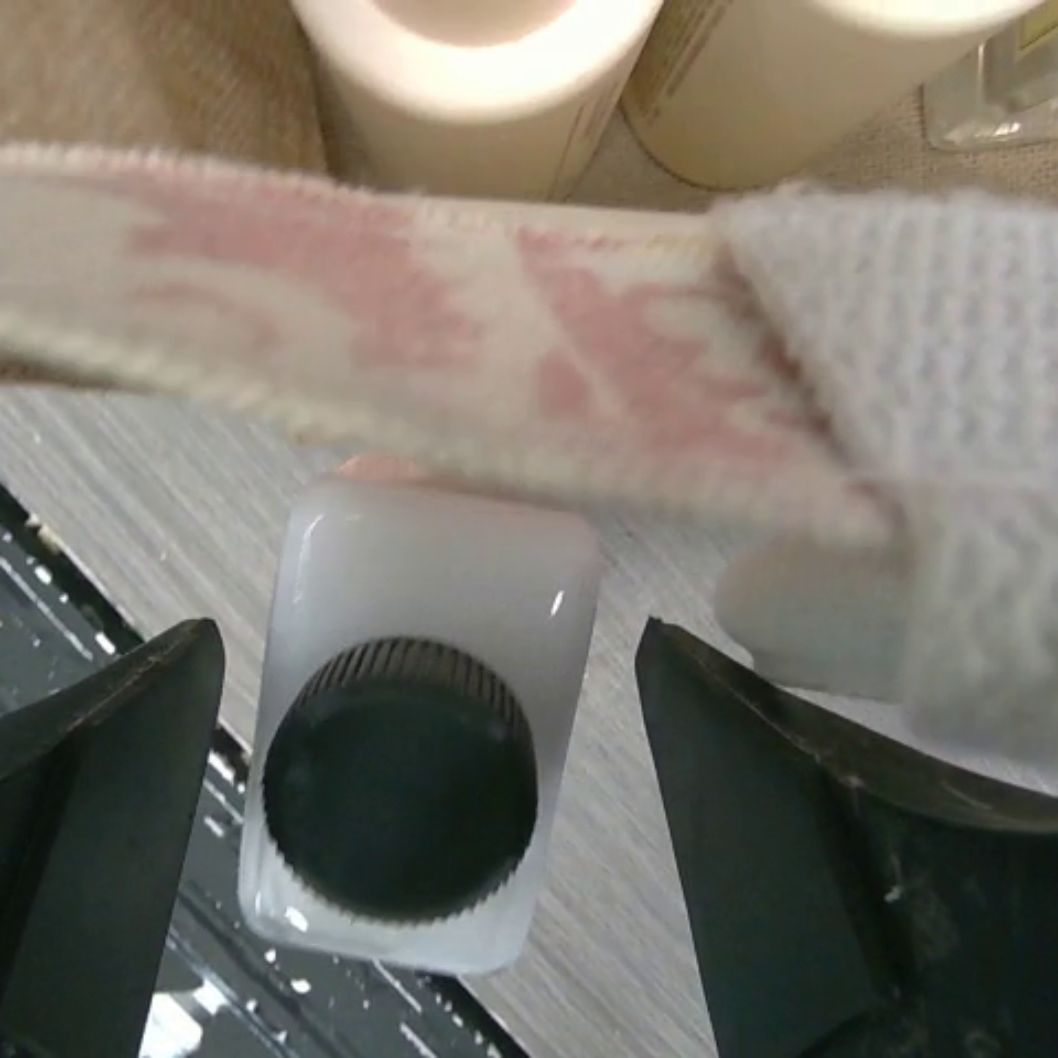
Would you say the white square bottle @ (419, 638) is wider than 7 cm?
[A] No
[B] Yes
A
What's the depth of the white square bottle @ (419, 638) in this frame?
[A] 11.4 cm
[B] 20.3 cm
A
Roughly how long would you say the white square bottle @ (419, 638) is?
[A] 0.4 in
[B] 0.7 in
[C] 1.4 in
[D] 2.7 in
D
